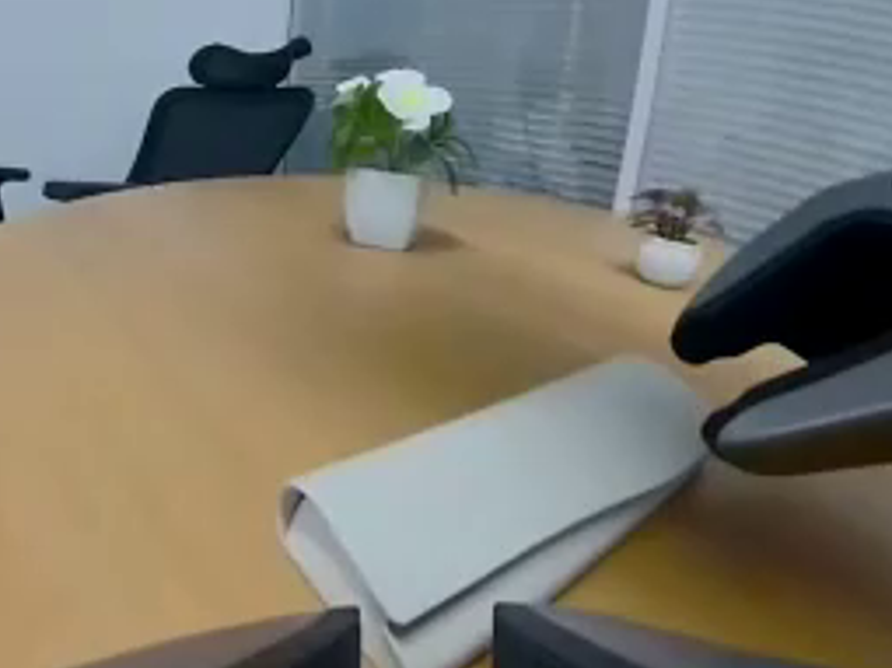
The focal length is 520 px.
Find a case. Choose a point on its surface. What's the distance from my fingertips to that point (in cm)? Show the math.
Where the fingertips would meet: pixel (465, 595), depth ≈ 11.0 cm
Case: pixel (494, 519), depth ≈ 13.5 cm
Forward = object depth − fingertip depth = 13.5 − 11.0 = 2.5 cm
Right of the fingertips ≈ 0.9 cm
Down from the fingertips ≈ -1.0 cm
Total distance = √(forward² + right² + down²) = √(2.5² + 0.9² + (-1.0)²) = 2.8 cm
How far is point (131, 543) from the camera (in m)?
0.142
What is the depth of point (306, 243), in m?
0.452
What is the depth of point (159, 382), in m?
0.224
